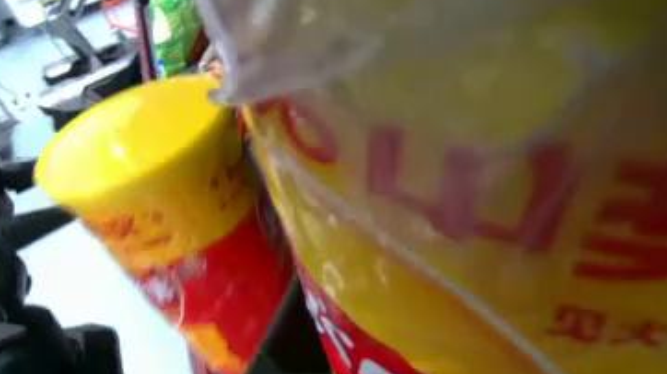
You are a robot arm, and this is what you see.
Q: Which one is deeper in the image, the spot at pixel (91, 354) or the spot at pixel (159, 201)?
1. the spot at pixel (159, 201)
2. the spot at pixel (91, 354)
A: 2
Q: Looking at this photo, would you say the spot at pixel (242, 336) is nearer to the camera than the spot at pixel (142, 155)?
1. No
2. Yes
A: 1
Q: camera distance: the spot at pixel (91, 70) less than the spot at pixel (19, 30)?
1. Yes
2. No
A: 1
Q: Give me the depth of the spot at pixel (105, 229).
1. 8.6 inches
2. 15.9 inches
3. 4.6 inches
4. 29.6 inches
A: 1
